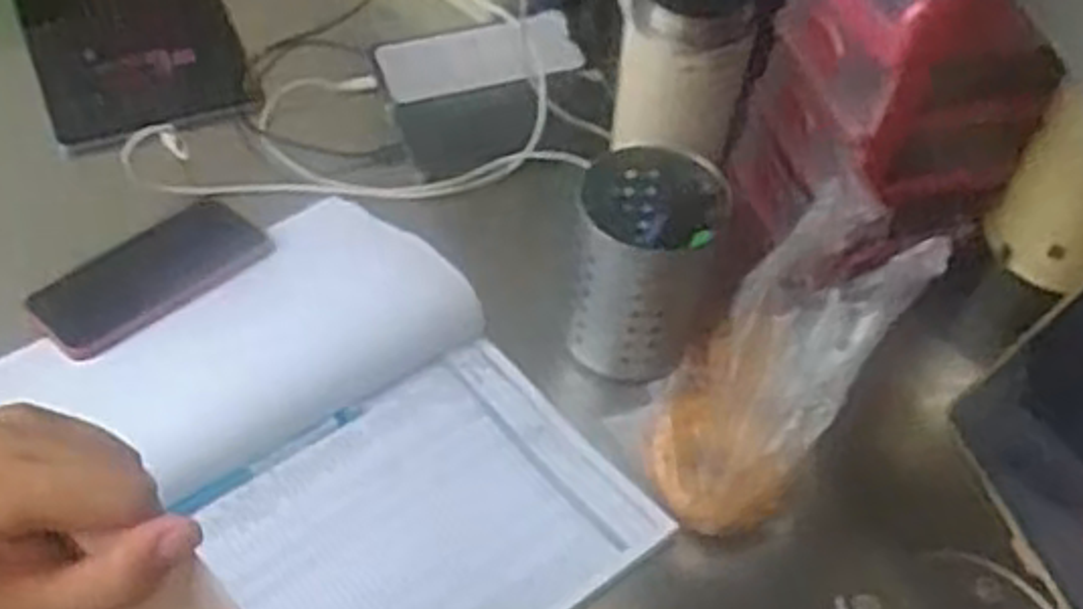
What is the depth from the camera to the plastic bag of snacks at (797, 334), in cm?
73.4
